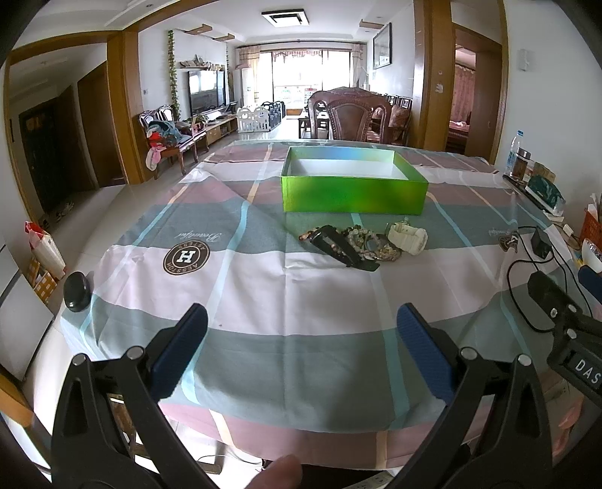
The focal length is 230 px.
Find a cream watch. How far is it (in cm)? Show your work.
Location: (408, 237)
Edges: (401, 250), (410, 225)
Apparent span = √((410 − 401)² + (250 − 225)²) = 27 px
Actual span ≈ 3.8 cm
Depth = focal length × actual span ÷ apparent span = 230 × 3.8 ÷ 27 = 32.4 cm
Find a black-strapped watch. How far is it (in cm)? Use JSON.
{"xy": [341, 250], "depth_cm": 31.6}
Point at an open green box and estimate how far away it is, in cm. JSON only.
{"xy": [354, 190], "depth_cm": 39.4}
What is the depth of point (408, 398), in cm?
16.6
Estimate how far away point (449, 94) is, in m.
1.670
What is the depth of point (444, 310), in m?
0.245
